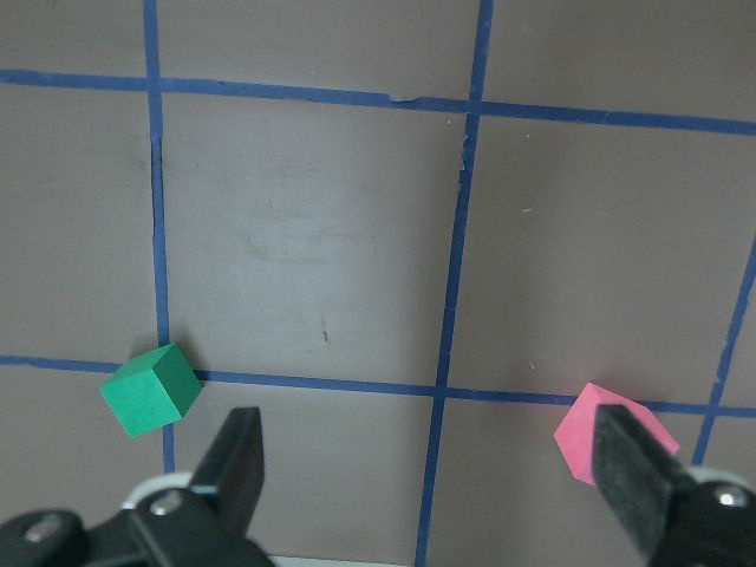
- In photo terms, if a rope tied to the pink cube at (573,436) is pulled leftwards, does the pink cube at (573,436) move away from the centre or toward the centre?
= toward the centre
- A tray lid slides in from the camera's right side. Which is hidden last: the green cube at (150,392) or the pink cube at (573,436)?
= the green cube
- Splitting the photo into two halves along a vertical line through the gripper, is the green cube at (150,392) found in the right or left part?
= left
